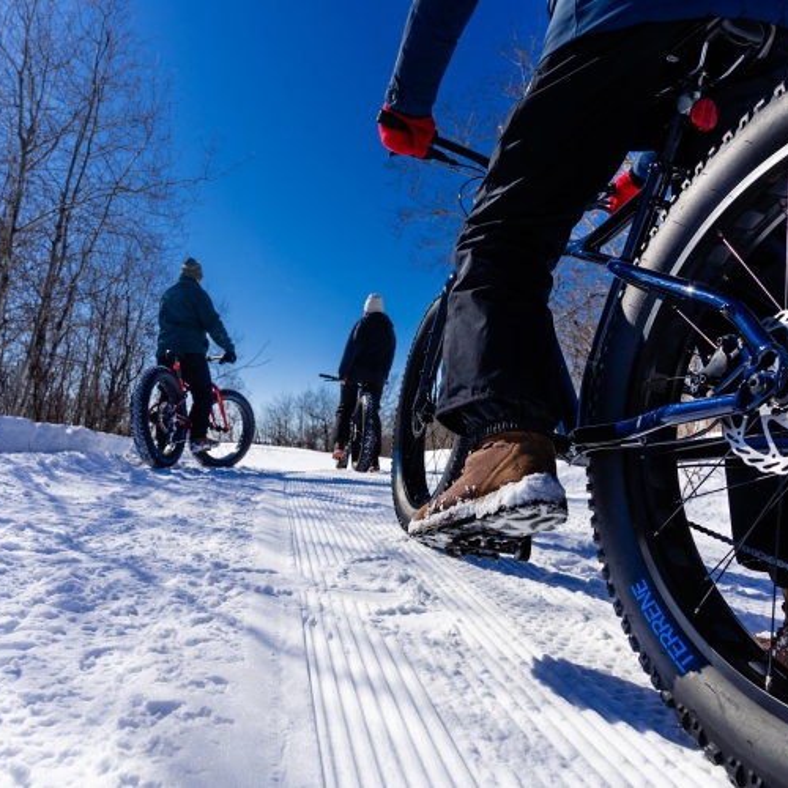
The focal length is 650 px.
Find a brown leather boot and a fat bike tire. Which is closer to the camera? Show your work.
Brown leather boot: pixel (498, 490), depth: about 76.9 cm
Fat bike tire: pixel (421, 438), depth: about 157.0 cm
Depths: 76.9 < 157.0
Answer: brown leather boot
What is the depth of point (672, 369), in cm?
79.6
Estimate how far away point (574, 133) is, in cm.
82.1
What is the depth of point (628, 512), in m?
0.742
